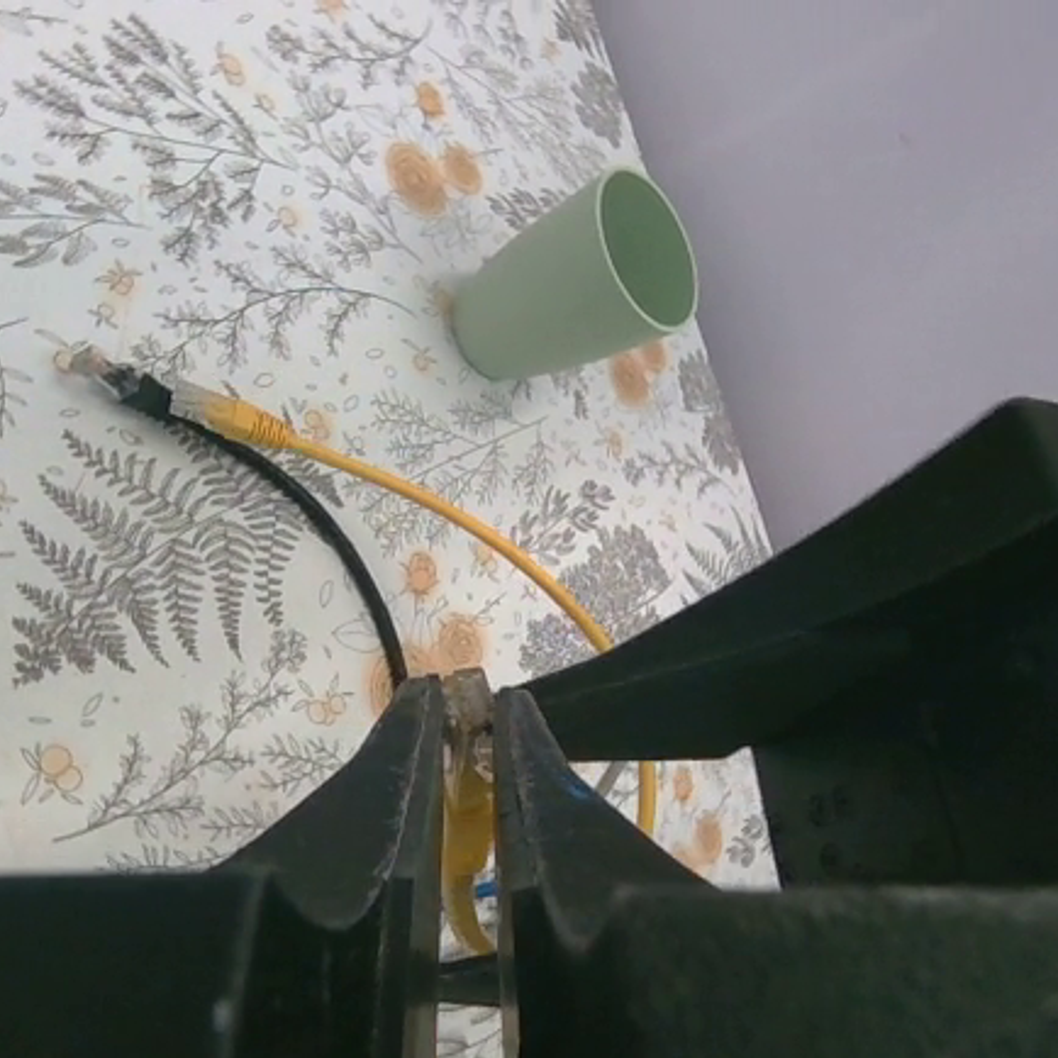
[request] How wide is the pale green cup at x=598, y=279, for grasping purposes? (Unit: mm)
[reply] 70 millimetres
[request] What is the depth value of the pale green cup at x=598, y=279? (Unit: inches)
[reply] 16.2 inches
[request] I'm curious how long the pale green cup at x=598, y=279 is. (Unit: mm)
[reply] 122 millimetres
